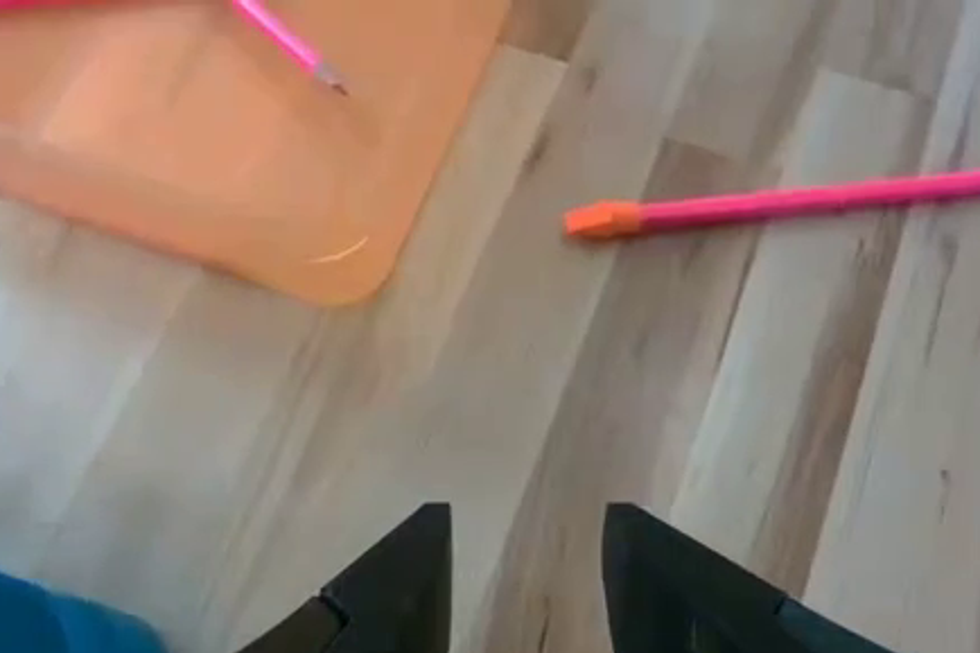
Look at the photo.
Query: Left of the end effector or right of it, where's the thin pink pencil at (290, 37)? Format: JSON
Result: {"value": "left"}
Query: Robot, how far forward along the gripper's pointing direction is the thin pink pencil at (290, 37) from your fingertips in cm? Format: JSON
Result: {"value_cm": 22.0}
Query: Up or down, in the image from the gripper's camera, to point the fingers at the thin pink pencil at (290, 37)? Format: JSON
Result: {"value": "up"}
